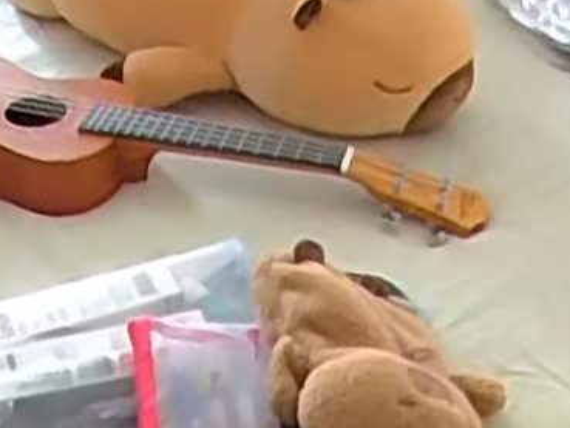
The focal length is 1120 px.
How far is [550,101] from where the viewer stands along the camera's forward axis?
1.177m

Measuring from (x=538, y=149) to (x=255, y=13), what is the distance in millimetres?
301

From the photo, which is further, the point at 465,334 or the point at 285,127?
the point at 285,127

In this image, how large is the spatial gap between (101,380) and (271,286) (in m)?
0.138

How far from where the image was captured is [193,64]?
116.0 centimetres

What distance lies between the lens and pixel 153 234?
1.034 m

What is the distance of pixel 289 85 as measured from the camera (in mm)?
1139

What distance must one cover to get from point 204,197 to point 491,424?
0.377m

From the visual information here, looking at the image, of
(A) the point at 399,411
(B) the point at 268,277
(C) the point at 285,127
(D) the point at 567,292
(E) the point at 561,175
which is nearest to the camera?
(A) the point at 399,411

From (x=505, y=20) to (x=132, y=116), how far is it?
51.4cm

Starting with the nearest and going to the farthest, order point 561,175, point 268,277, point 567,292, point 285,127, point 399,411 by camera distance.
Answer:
point 399,411, point 268,277, point 567,292, point 561,175, point 285,127

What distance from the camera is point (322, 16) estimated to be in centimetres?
105.4

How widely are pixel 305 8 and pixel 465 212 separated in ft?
0.785

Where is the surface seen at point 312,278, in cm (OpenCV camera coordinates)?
(2.0, 4.8, 83.0)

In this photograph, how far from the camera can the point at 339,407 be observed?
70.0 centimetres

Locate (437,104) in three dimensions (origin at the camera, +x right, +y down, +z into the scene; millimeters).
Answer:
(149, -107, 1101)

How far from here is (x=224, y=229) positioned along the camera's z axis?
1.063 m

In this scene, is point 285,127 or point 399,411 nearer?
point 399,411

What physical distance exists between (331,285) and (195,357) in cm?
11.7

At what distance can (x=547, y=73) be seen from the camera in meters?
1.232

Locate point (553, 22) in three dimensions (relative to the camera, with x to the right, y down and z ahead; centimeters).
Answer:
(30.8, -22.0, 129.7)

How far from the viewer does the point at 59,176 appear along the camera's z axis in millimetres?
1063
